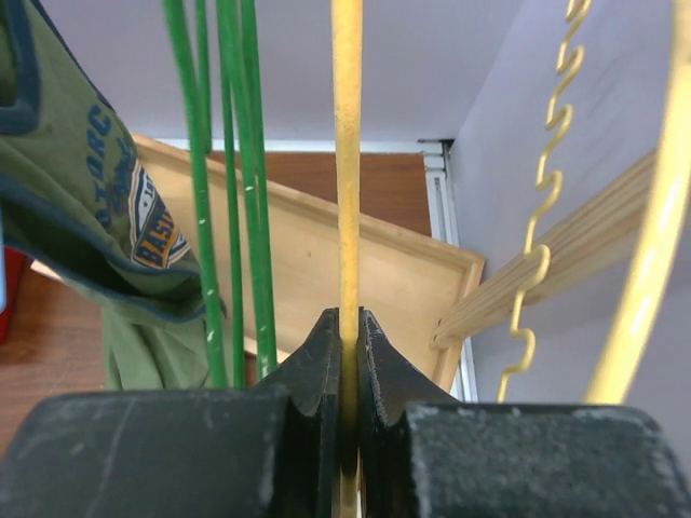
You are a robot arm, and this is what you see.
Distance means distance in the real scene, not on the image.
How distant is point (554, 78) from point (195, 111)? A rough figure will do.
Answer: 0.40 metres
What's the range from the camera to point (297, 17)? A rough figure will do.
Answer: 0.51 metres
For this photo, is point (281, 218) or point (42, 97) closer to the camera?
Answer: Point (42, 97)
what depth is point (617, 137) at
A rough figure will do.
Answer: 0.34 metres
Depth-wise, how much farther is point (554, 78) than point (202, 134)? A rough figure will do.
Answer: 0.26 metres
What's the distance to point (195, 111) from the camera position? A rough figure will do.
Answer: 0.18 metres
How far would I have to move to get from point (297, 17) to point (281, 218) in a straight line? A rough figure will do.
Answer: 0.27 metres
